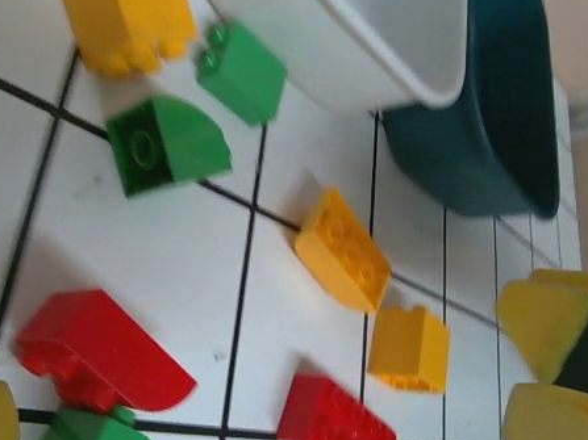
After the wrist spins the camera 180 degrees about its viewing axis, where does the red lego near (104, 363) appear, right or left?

right

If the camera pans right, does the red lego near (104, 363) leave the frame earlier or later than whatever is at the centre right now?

earlier

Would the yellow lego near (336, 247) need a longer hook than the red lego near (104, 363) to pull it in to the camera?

yes

